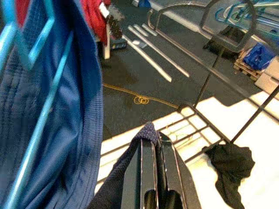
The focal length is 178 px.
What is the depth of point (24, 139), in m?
0.122
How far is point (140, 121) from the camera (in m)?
1.078
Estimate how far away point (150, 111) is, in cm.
115.0
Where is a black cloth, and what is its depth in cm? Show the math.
Location: (230, 163)
Opposite edges: (217, 180), (253, 167)
Span in pixels = sqrt((253 - 217)^2 + (180 - 167)^2) = 38 px
Real span ≈ 19.1 cm
Distance = focal length * real span / span in pixels = 178 * 19.1 / 38 = 89.5 cm
